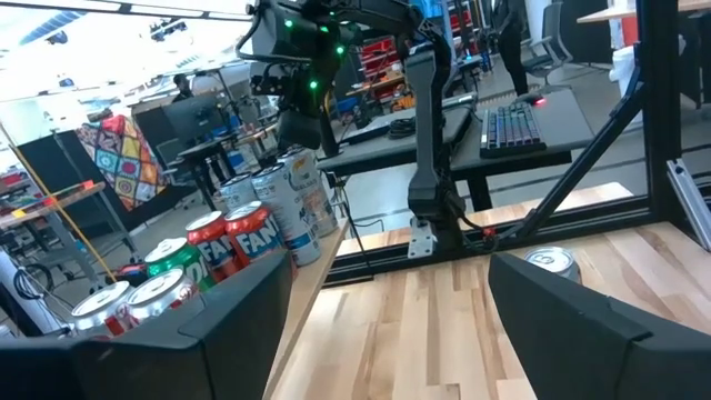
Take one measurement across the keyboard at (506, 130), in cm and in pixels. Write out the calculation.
Real size ≈ 14.9 cm
Opposite edges: (481, 135), (537, 125)
Apparent size = √((537 - 481)² + (135 - 125)²) = 57 px
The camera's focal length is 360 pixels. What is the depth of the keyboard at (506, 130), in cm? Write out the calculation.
Distance from the camera = focal length · real size / apparent size = 360 · 14.9 / 57 = 94.1 cm
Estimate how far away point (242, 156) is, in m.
4.621
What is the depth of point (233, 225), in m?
0.479
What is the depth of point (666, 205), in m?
0.580
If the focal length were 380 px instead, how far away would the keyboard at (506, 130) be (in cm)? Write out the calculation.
Distance from the camera = focal length · real size / apparent size = 380 · 14.9 / 57 = 99.3 cm
